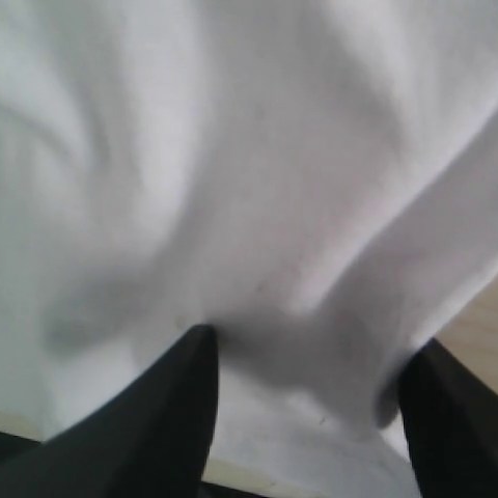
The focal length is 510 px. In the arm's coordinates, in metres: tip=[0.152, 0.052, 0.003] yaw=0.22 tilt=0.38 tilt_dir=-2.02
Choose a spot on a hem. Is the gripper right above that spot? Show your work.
Hem: at (330, 363)
Going straight down, the gripper lands at: (319, 349)
Offset right in the image: about 0.003 m
Offset up in the image: about -0.005 m
Image right, in the arm's axes = (cos(yaw), sin(yaw)) = (cos(0.22), sin(0.22)) = (0.976, 0.218)
Image up, in the arm's axes = (-sin(yaw), cos(yaw)) = (-0.218, 0.976)
Move = offset right * image right + offset up * image up = 0.003 * (0.976, 0.218) + (-0.005) * (-0.218, 0.976) = (0.004, -0.004) m
New position = tip + move = (0.152, 0.052) + (0.004, -0.004) = (0.156, 0.048) m
Length of the move = sqrt(0.004^2 + (-0.004)^2) = 0.006 m
Lined up (within 0.02 m)? 0.006 < 0.02, so yes
